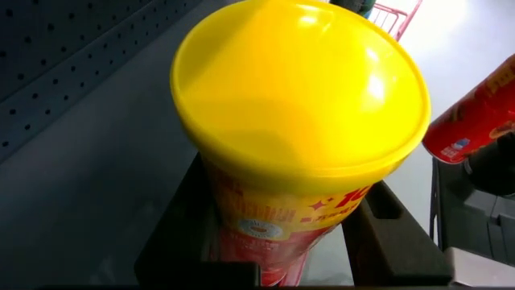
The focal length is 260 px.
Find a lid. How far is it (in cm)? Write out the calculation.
Location: (301, 97)
Edge pixels: (170, 76), (427, 96)
Apparent span = √((427 − 170)² + (96 − 76)²) = 258 px
True span ≈ 6.5 cm
Depth = focal length × true span / apparent span = 260 × 6.5 / 258 = 6.6 cm
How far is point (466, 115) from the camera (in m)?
0.29
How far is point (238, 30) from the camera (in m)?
0.07
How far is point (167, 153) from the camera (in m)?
0.29
